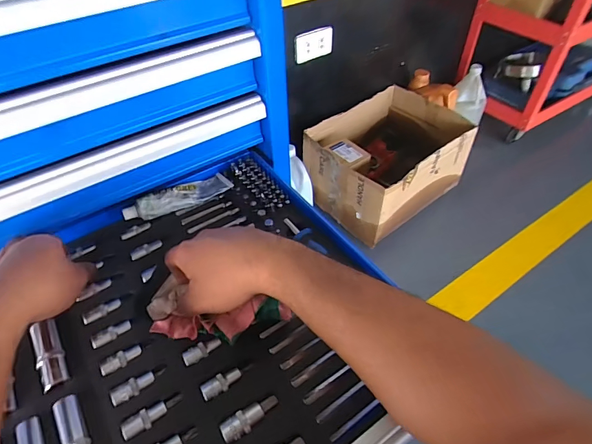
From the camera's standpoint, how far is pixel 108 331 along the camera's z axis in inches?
15.41

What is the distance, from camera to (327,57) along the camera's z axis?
1.116 m

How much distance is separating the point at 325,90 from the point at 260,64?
0.764 metres

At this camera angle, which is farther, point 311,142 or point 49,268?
point 311,142

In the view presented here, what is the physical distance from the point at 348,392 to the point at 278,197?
0.250 metres

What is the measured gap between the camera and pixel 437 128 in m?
1.240

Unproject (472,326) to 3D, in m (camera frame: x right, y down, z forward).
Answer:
(0.127, 0.076, 0.277)

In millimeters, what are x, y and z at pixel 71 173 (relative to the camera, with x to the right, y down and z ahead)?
(-268, -58, 458)

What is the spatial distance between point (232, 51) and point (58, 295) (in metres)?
0.312

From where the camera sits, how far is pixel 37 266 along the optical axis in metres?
0.334

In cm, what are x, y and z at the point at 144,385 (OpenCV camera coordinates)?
(-14.0, 15.1, 35.5)

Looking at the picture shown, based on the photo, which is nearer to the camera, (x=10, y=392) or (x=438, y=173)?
(x=10, y=392)

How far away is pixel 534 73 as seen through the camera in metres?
1.296

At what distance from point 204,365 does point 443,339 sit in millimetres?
222

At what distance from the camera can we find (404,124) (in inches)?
53.54

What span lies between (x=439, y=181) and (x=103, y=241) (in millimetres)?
1046

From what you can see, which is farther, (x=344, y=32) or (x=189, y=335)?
(x=344, y=32)

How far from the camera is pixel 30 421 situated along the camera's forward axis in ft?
1.103

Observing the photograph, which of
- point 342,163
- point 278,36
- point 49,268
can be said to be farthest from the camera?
point 342,163

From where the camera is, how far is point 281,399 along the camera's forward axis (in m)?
0.345

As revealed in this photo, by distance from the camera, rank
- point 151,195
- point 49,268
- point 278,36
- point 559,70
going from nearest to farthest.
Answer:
point 49,268, point 278,36, point 151,195, point 559,70

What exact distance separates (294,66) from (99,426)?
3.219 ft

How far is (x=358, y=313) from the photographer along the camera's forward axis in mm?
281
